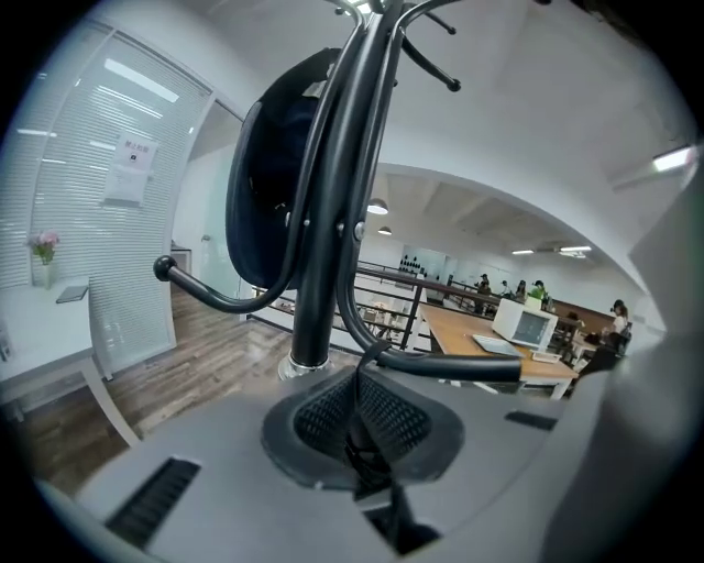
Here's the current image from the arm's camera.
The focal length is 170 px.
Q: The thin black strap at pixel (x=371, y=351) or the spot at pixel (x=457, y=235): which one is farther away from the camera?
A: The spot at pixel (x=457, y=235)
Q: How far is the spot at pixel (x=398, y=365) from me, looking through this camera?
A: About 10 centimeters
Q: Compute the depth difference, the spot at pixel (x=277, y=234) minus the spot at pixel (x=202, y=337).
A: About -124 centimeters
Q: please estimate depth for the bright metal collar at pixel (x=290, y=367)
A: About 13 centimeters
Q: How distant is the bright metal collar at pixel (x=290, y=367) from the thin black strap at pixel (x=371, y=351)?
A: About 8 centimeters
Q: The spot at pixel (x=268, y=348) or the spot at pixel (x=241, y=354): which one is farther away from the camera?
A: The spot at pixel (x=268, y=348)
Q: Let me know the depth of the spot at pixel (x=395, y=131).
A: About 138 centimeters
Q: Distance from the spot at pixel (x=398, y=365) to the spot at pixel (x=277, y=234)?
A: About 12 centimeters
